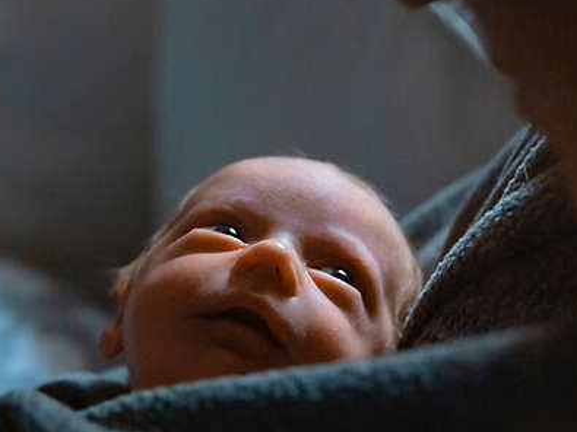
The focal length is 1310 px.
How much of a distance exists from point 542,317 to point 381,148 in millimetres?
373

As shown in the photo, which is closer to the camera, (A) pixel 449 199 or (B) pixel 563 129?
(B) pixel 563 129

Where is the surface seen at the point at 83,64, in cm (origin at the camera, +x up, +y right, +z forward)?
(14, -19, 121)

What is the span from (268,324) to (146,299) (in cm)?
6

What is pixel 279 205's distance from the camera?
63 centimetres

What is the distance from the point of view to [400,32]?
84 cm

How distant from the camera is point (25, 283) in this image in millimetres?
1070

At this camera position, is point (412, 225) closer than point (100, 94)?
Yes

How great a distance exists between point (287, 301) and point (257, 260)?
0.02 m

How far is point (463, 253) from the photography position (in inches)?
21.7

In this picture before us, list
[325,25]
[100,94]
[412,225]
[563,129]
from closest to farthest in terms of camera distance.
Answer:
[563,129] < [412,225] < [325,25] < [100,94]

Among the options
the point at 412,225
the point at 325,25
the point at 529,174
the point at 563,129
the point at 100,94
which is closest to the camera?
the point at 563,129

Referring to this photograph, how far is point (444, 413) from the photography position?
390mm

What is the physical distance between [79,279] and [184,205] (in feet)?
1.78

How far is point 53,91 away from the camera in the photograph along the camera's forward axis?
1.20 metres

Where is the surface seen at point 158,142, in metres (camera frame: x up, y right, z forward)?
(0.06, -0.11, 1.09)

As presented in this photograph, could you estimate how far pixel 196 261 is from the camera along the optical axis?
0.58m

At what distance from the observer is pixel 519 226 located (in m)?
0.52

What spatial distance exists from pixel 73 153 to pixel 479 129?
53 cm

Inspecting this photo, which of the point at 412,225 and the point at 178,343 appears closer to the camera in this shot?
the point at 178,343

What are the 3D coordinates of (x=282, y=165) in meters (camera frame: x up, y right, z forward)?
(0.03, 0.00, 0.66)

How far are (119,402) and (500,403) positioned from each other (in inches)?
4.7

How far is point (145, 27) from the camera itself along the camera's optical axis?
1222 mm
